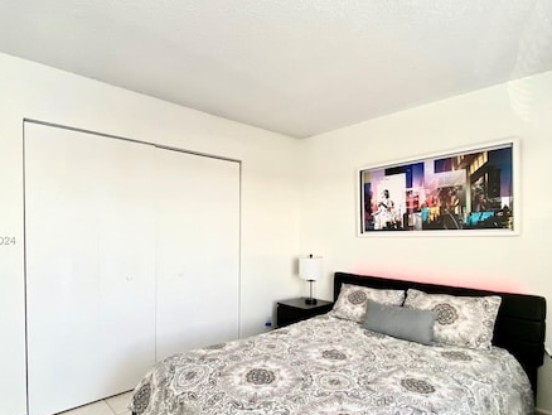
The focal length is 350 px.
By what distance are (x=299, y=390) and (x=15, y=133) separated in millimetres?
2486

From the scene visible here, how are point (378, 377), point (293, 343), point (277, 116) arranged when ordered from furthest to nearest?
1. point (277, 116)
2. point (293, 343)
3. point (378, 377)

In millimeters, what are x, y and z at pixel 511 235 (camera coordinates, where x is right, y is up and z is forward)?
(1782, -229, 2753)

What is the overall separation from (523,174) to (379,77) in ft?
4.25

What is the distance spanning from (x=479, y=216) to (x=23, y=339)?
142 inches

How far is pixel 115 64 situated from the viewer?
8.28 ft

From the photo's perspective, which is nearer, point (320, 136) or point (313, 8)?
point (313, 8)

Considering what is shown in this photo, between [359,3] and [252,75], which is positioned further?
[252,75]

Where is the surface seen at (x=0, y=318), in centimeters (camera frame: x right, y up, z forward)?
(-190, -76, 222)

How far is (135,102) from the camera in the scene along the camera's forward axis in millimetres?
2991

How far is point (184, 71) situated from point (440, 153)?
2.22 metres

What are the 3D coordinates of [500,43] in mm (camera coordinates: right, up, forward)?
(1366, 985, 2324)

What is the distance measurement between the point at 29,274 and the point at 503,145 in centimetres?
365

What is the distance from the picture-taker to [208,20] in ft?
6.67

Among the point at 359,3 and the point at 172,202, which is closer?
the point at 359,3

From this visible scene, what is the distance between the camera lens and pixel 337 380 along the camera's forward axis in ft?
5.97

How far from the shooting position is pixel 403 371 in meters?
1.96

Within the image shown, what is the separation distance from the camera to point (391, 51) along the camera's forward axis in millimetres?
2385

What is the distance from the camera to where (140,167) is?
9.79ft

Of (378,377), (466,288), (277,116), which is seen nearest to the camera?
(378,377)

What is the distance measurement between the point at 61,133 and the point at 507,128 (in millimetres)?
3395

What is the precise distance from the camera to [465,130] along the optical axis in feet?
10.0

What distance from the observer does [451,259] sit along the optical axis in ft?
10.00
